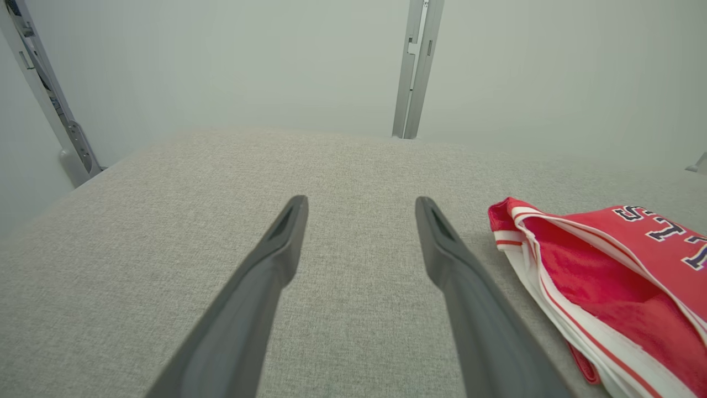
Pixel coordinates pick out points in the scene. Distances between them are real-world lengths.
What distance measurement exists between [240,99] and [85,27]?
44.3 centimetres

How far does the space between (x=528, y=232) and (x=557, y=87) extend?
73.4 centimetres

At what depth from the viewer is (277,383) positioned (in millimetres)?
163

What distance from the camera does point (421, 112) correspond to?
30.14 inches

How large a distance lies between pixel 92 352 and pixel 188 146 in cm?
31.3

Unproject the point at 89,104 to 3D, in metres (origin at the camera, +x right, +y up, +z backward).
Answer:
(-0.829, 0.267, -0.806)

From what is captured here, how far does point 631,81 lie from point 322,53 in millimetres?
835

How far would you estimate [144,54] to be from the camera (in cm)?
71.9

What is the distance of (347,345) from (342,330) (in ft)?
0.034

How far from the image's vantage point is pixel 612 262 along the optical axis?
0.657 feet

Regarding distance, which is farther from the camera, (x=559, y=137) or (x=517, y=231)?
(x=559, y=137)

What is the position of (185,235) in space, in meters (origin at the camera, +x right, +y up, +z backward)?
(-0.157, -0.044, -0.249)

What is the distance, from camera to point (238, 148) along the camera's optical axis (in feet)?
1.315

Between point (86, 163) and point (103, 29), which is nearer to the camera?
point (103, 29)

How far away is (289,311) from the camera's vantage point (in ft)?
0.646

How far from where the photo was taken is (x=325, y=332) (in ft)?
0.612

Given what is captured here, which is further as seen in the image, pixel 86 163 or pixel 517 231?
pixel 86 163

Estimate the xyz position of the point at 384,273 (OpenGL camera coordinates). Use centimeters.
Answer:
(2.7, -7.0, -22.5)

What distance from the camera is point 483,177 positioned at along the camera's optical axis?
35.6 centimetres

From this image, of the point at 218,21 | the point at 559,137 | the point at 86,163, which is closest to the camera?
the point at 218,21

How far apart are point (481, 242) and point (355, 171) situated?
170 millimetres

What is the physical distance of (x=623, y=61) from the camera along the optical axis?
0.662m

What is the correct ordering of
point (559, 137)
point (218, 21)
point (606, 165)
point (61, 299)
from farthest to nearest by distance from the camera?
point (559, 137) → point (218, 21) → point (606, 165) → point (61, 299)
